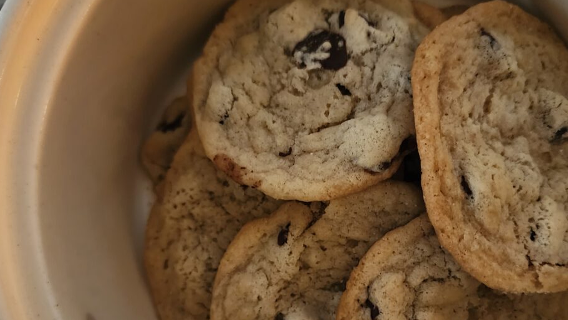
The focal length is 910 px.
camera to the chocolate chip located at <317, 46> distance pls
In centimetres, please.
Approx. 27.2 cm
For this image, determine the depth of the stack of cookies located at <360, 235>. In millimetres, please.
Approx. 273 mm
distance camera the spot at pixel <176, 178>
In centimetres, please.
Approx. 28.9 cm
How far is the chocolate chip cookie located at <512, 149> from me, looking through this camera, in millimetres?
Approx. 262 mm
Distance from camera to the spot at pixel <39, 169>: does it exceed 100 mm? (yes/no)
Yes
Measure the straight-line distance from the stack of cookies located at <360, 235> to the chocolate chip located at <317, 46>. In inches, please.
Approx. 2.3 in
